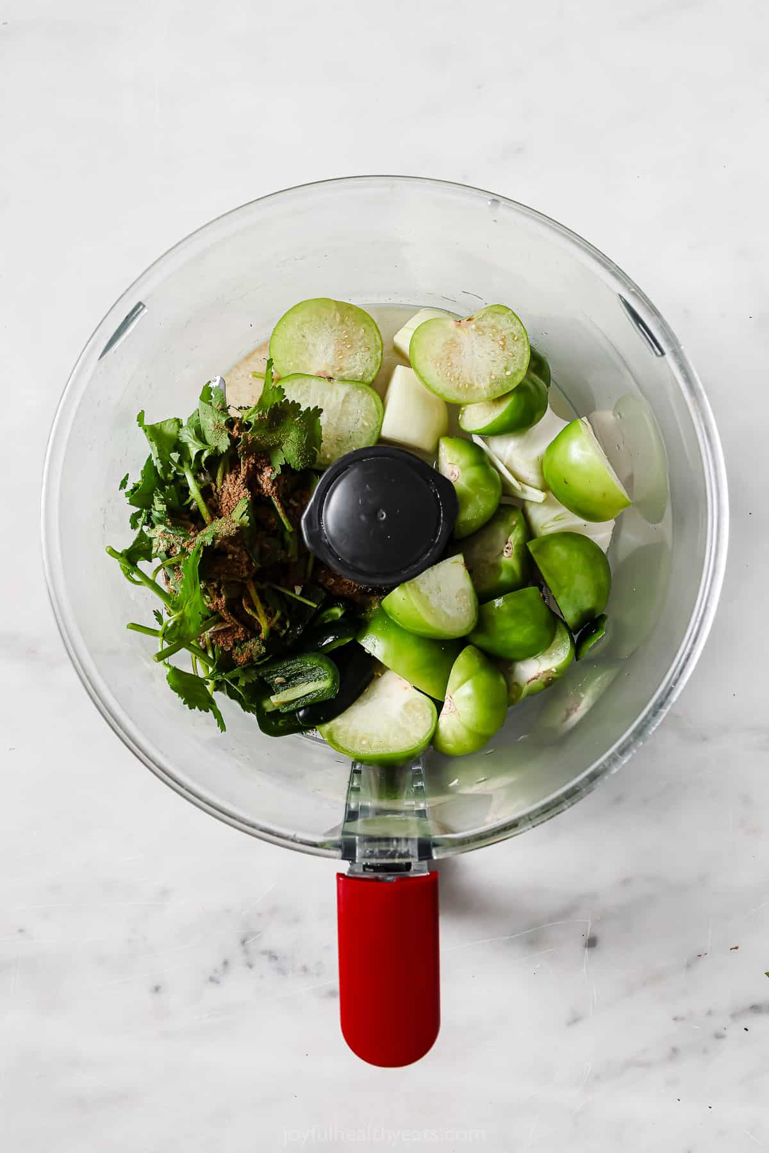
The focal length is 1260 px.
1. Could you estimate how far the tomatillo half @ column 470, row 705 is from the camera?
15.9 inches from the camera.
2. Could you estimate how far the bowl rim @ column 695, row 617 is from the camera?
16.3 inches from the camera.
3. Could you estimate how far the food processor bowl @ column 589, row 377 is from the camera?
17.6 inches from the camera.
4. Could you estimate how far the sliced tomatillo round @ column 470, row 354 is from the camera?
16.2 inches from the camera.
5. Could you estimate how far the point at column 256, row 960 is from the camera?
18.8 inches from the camera.
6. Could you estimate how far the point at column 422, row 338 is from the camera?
16.3 inches from the camera.
